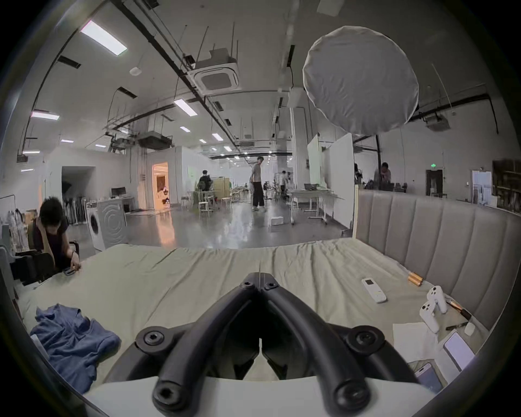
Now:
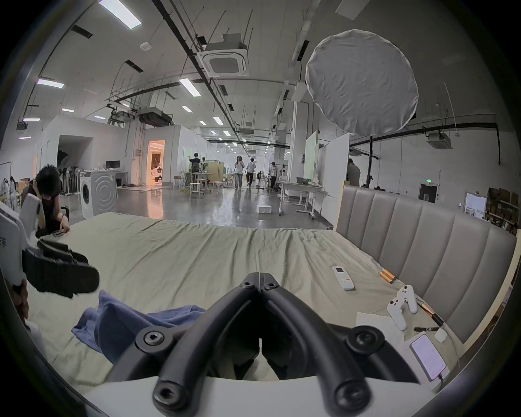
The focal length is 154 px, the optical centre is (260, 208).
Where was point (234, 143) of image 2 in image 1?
[236, 157]
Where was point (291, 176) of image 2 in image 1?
[297, 182]
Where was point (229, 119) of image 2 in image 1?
[228, 133]
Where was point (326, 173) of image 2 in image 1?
[333, 176]
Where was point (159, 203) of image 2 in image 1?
[169, 225]
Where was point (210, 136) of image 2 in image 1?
[211, 153]
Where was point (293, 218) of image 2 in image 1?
[306, 226]
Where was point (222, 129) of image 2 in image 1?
[223, 144]
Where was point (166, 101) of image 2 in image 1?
[164, 124]
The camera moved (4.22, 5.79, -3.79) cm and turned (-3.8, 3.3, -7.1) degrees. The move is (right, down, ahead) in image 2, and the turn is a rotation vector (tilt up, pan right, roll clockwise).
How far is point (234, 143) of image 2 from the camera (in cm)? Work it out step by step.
Match in image 1: (236, 157)
Lens distortion: small
Without the rotation = (236, 157) rotated by (3.8, -3.3, 7.1) degrees = (234, 142)
Parallax in y = 142 - 143 = -1 px, too small to triangulate
Estimated depth ≈ 693.0 cm
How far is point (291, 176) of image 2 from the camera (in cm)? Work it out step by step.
Match in image 1: (297, 182)
Lens distortion: small
Without the rotation = (297, 182) rotated by (3.8, -3.3, 7.1) degrees = (292, 176)
Parallax in x = 292 - 291 = 1 px, too small to triangulate
Estimated depth ≈ 571.9 cm
